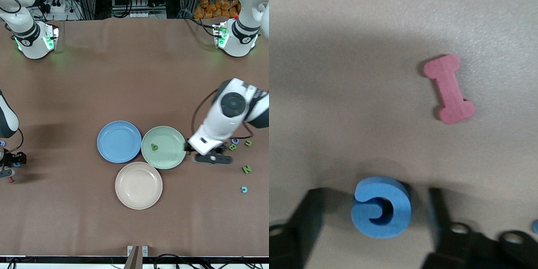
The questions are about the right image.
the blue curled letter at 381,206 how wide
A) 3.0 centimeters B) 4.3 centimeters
A
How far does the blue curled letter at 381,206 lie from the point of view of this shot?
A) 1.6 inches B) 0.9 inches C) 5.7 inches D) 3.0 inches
C
